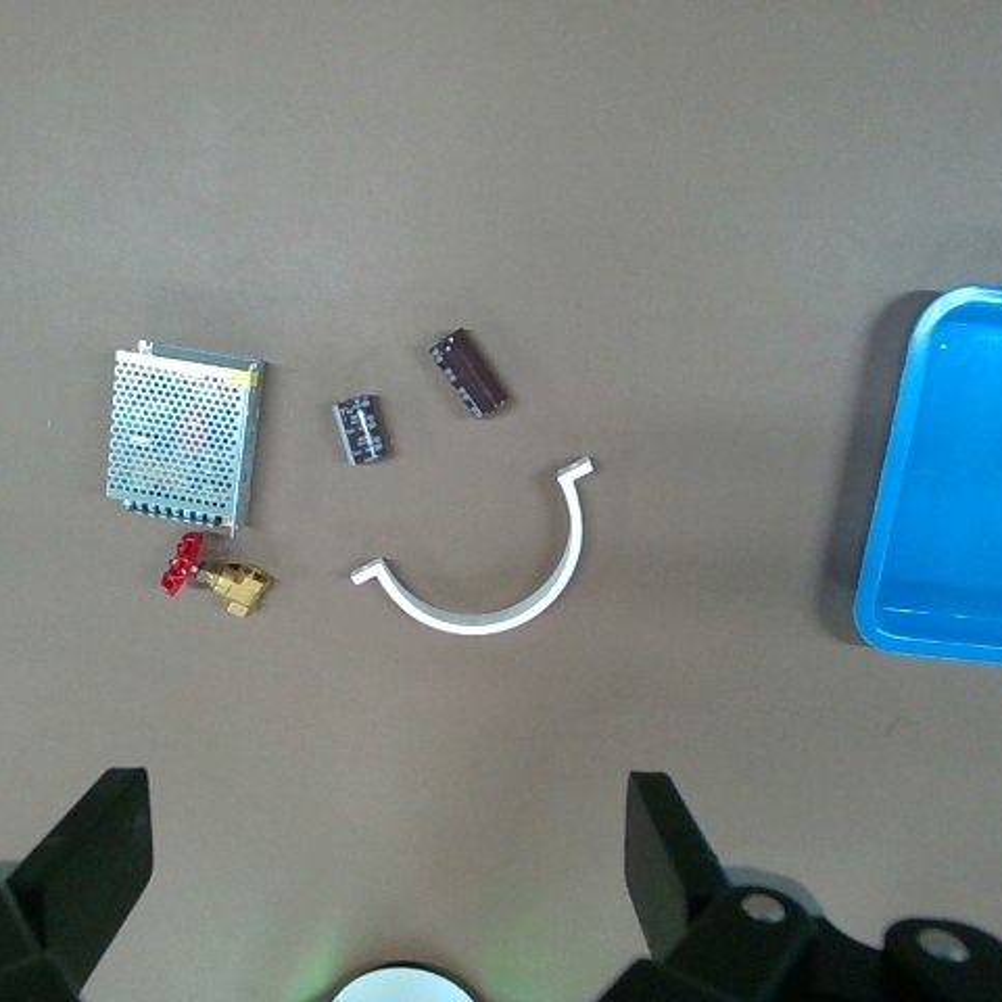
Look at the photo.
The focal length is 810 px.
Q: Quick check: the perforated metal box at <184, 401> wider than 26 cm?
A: no
